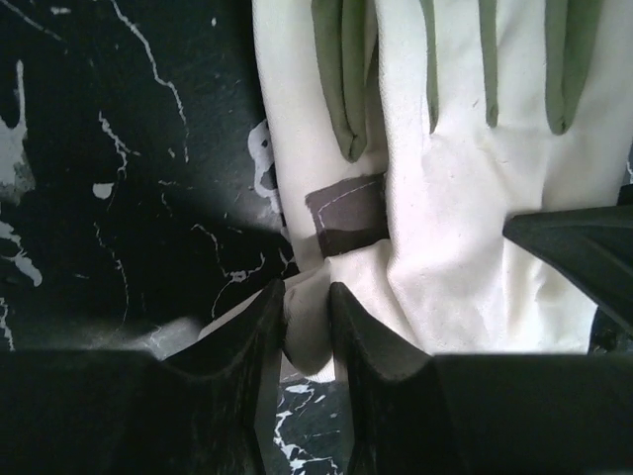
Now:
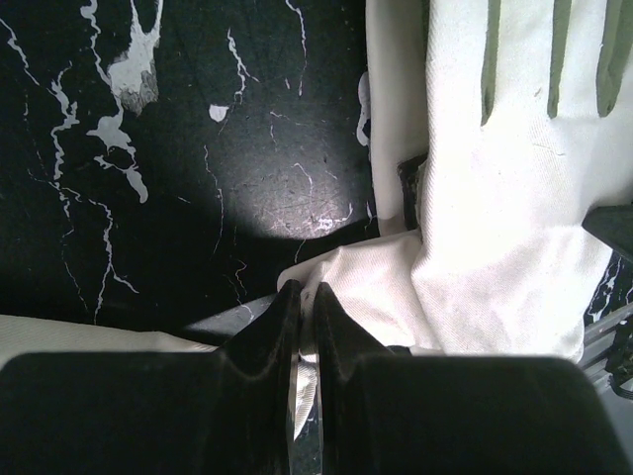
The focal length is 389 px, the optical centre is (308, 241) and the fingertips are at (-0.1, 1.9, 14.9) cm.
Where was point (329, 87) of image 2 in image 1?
[217, 149]
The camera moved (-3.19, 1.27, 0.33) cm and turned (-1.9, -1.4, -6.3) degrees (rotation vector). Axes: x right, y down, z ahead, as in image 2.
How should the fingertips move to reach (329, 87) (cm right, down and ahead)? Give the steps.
Same point in image 1: (217, 149)
Lens distortion: small
Without the rotation = (217, 149) rotated by (1.9, 1.4, 6.3) degrees = (238, 127)
Shift in x = 238 - 329 = -91 px
Pixels from centre = 238 - 308 = -70 px
Depth = (focal length * move right - pixels from centre * move ahead) / shift = (389 * (-3.19) - (-70) * 0.33) / (-91) = (-1240.91 - (-23.1)) / (-91) = -1217.81 / (-91) = 13.4 cm
Right of the camera = (x - centre x) * depth / focal length = (329 - 308) * 13.4 / 389 = 0.7 cm
Down from the camera = (y - centre y) * depth / focal length = (87 - 241) * 13.4 / 389 = -5.3 cm
Offset = (right, down, depth) - fingertips = (0.7, -5.3, 13.4) - (-0.1, 1.9, 14.9) = (0.8, -7.2, -1.5) cm
Between the fingers? no
